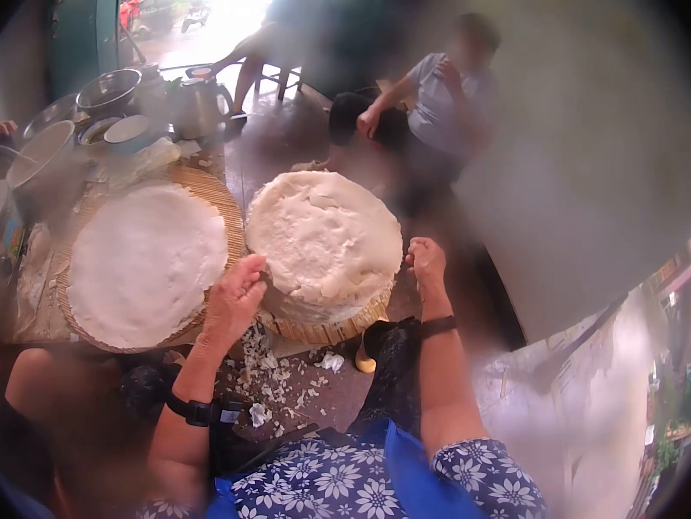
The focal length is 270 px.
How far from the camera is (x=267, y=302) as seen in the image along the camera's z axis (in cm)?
62.3

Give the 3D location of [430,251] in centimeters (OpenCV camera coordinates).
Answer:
(16.4, -1.6, 49.0)

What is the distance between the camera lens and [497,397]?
3.196ft

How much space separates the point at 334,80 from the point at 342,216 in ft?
6.090

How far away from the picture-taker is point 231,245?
449 millimetres

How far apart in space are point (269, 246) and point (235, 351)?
470 millimetres

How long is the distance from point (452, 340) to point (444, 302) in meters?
0.066

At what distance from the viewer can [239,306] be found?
0.308m

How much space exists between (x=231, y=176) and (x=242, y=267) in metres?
1.005

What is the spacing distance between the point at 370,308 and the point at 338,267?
205mm

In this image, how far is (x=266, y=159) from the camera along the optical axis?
130.9 centimetres

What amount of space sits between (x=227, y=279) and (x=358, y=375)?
0.697 metres

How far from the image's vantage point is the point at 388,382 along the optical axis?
0.471m

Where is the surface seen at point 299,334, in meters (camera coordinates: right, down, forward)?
(-0.107, 0.179, 0.606)

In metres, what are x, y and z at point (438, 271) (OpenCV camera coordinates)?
(0.170, 0.023, 0.463)

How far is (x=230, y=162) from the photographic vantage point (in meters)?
1.189

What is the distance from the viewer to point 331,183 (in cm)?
65.1

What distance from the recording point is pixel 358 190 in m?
0.665
